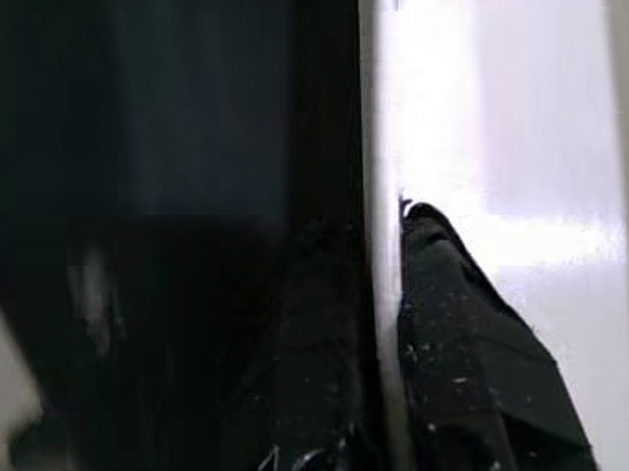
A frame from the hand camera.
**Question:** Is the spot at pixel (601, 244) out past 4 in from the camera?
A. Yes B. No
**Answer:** A.

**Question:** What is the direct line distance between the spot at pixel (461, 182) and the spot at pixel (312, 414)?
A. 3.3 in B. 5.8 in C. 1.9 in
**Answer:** A.

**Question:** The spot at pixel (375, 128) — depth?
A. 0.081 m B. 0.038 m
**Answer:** A.

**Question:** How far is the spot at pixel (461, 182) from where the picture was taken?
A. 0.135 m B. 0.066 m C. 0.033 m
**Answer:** A.

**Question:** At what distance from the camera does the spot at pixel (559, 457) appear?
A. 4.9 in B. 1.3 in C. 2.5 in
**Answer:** C.

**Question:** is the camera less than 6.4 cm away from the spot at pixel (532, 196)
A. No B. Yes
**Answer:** A.

